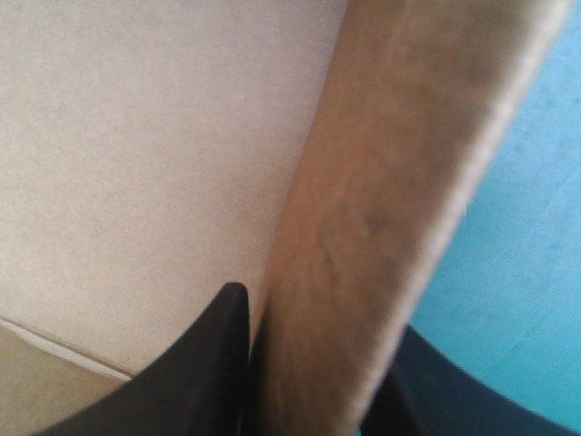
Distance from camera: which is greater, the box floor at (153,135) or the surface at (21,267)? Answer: surface at (21,267)
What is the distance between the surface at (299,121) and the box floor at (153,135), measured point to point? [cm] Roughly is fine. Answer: 5
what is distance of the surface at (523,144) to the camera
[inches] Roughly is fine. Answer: 5
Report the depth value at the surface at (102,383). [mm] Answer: 194
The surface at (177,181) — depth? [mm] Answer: 165
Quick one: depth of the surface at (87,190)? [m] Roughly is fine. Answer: 0.17
